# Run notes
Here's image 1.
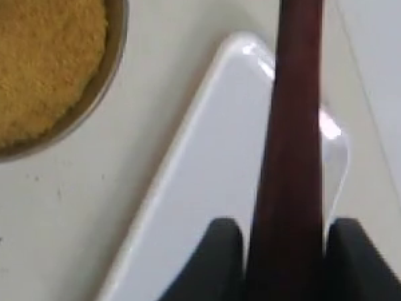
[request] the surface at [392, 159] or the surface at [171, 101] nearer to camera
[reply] surface at [171, 101]
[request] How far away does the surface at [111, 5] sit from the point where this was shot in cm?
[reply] 33.4
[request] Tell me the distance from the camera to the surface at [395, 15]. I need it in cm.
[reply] 54.6
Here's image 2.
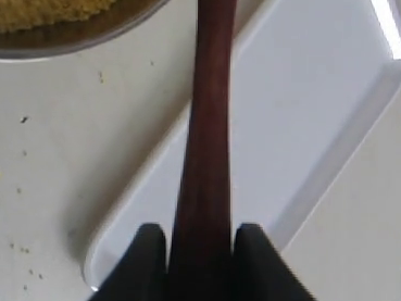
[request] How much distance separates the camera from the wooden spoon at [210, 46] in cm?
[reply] 10.7
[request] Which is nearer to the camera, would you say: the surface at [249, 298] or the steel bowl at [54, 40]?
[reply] surface at [249, 298]
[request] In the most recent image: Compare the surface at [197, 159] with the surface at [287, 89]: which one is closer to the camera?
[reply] surface at [197, 159]
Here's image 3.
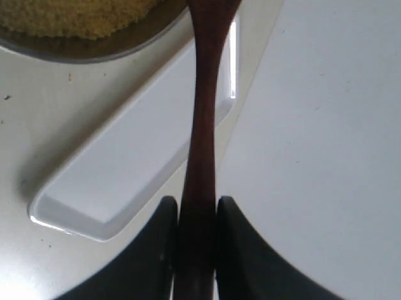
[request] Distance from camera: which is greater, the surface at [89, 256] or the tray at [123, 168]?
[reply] surface at [89, 256]
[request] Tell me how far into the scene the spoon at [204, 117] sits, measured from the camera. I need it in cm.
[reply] 10.6
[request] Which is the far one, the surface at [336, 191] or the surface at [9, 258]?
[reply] surface at [336, 191]
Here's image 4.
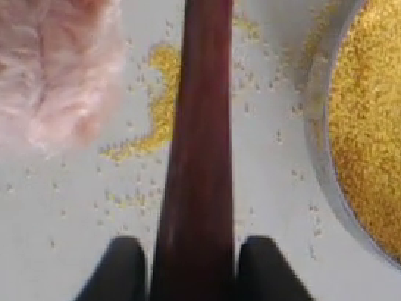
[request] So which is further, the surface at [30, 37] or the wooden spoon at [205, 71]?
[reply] surface at [30, 37]
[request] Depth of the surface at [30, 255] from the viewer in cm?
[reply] 31.4
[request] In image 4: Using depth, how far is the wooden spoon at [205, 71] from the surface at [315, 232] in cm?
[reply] 24.9
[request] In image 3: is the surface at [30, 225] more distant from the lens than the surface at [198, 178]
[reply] Yes.
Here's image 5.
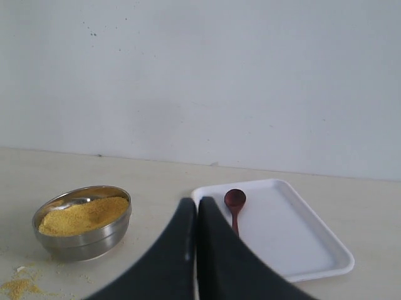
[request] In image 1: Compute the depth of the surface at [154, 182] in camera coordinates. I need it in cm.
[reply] 43.6
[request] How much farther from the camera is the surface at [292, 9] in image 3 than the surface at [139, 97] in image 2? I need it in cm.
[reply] 13.5
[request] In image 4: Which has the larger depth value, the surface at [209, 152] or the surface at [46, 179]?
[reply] surface at [46, 179]
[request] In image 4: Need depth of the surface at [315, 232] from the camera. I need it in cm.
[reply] 34.4
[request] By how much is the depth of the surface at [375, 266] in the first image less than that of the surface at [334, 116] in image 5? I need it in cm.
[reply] 52.4
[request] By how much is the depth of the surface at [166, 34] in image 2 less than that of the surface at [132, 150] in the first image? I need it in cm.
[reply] 16.5
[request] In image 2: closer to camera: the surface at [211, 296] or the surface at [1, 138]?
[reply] surface at [211, 296]
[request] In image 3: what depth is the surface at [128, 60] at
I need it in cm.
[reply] 23.8
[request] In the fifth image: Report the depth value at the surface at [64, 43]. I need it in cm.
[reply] 75.4
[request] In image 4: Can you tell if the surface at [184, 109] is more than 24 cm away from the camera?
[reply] No.
